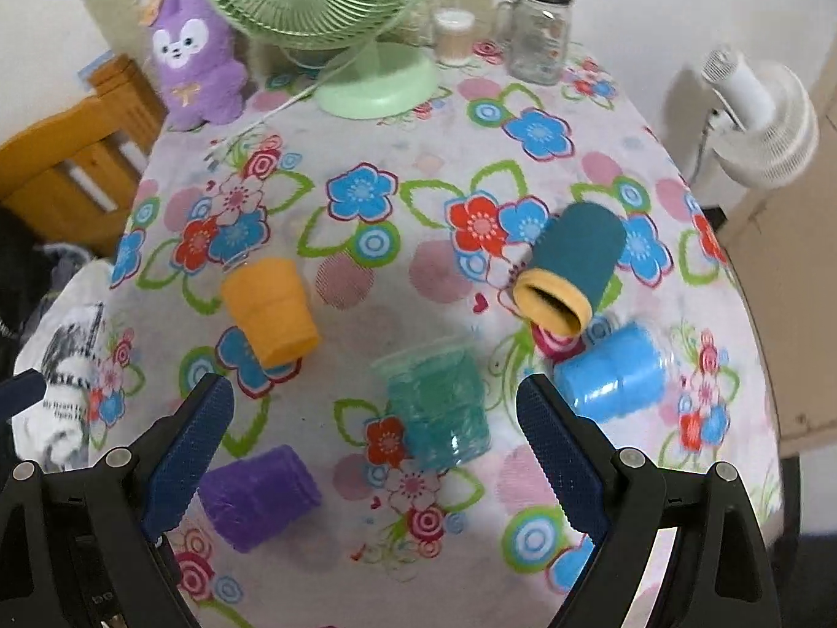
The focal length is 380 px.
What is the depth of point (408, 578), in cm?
21.5
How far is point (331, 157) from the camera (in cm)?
41.9
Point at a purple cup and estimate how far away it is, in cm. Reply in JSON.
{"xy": [252, 498], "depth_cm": 20.7}
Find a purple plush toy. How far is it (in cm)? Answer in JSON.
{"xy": [201, 77], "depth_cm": 42.1}
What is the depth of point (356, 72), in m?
0.447
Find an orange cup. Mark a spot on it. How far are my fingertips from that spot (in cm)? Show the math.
Where the fingertips would meet: at (377, 378), depth ≈ 12.9 cm
Orange cup: at (262, 293), depth ≈ 27.6 cm
Ahead = object depth − fingertip depth = 27.6 − 12.9 = 14.7 cm
Right of the fingertips ≈ -8.5 cm
Down from the fingertips ≈ -2.2 cm
Straight-line distance = √(ahead² + right² + down²) = √(14.7² + (-8.5)² + (-2.2)²) = 17.1 cm
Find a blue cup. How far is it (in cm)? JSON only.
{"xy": [617, 379], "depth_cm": 20.7}
